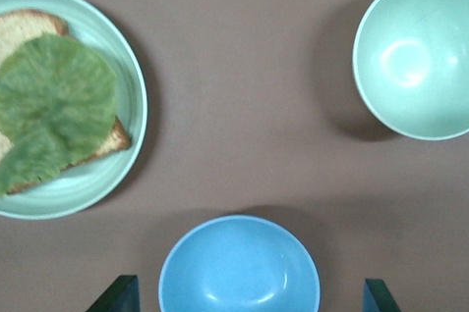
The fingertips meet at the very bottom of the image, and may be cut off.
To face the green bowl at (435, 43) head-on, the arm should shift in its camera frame up.
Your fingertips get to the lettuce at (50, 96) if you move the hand eighteen centimetres to the left, ten centimetres up and sixteen centimetres forward.
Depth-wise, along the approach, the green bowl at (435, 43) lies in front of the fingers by twenty centimetres.
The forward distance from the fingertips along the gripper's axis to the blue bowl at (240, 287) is twenty centimetres.
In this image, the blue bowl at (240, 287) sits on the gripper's left.
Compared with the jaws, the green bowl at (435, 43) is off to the right.
